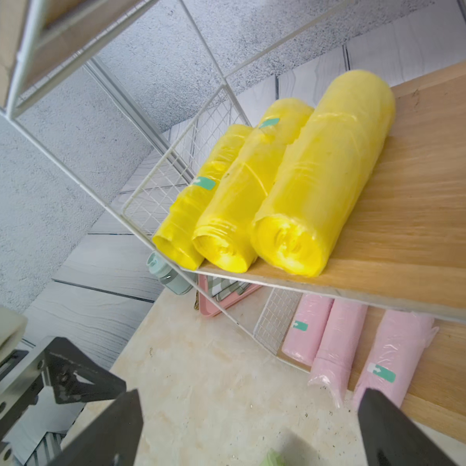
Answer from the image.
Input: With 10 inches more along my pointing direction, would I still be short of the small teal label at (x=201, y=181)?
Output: No
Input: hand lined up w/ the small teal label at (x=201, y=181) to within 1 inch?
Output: No
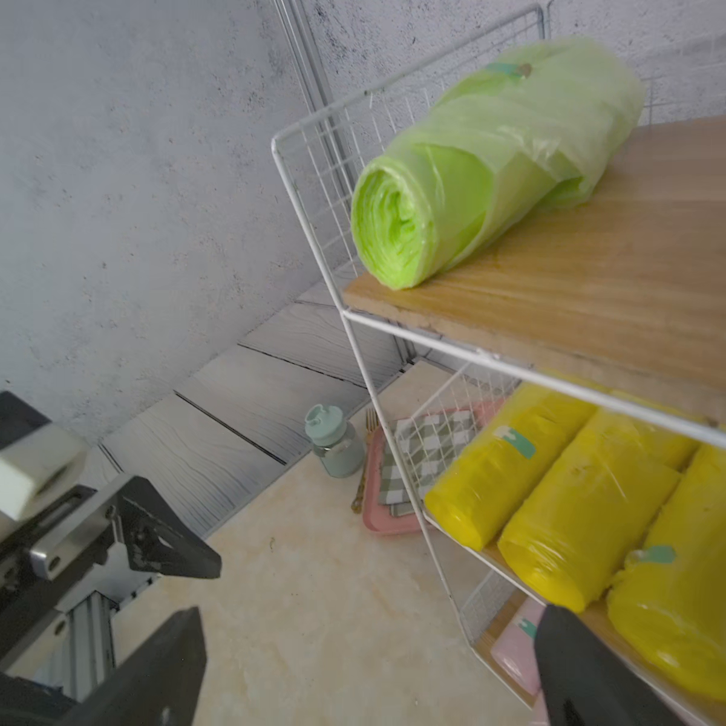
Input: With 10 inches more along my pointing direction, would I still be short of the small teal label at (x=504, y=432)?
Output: No
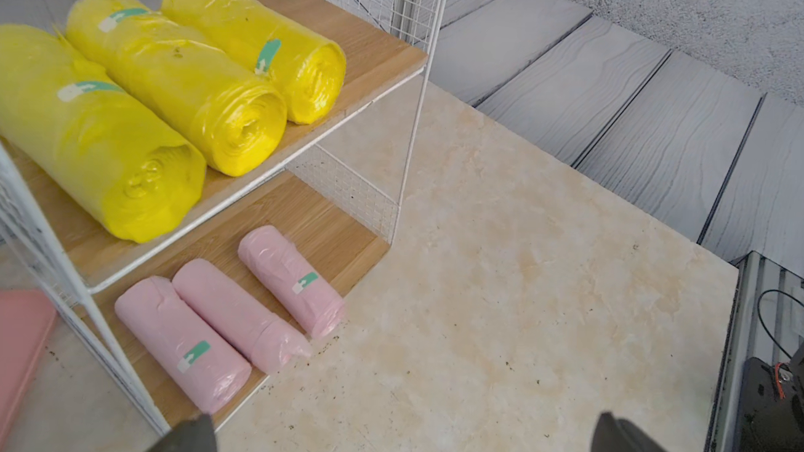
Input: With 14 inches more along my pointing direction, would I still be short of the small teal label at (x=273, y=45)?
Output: No
